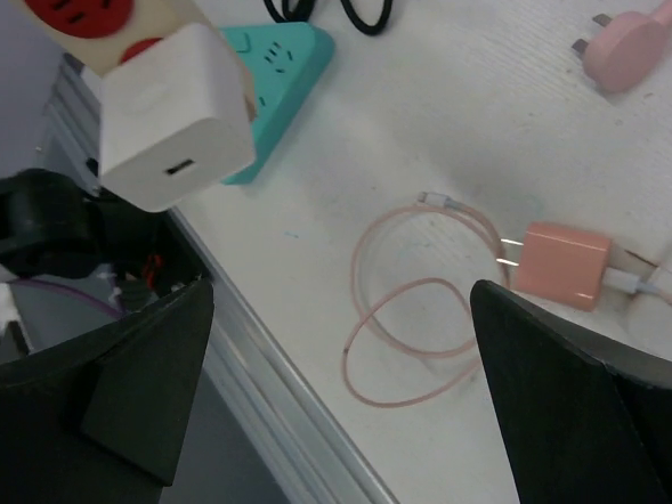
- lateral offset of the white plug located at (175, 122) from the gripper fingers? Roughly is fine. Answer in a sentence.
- Measured sideways from the fingers, the position of the white plug located at (175, 122) is 57 mm to the left.
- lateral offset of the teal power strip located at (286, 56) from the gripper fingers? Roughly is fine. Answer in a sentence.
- Measured sideways from the fingers, the position of the teal power strip located at (286, 56) is 44 mm to the left.
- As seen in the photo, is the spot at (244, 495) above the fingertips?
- No.
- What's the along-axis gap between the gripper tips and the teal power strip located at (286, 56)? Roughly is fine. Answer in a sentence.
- The fingertips would draw even with the teal power strip located at (286, 56) after a forward move of 241 mm.
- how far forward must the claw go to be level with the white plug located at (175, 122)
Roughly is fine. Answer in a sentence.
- To be level with the white plug located at (175, 122), the gripper must still advance 47 mm.
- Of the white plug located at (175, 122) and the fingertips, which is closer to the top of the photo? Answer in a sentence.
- The white plug located at (175, 122) is closer to the top edge than the fingertips.
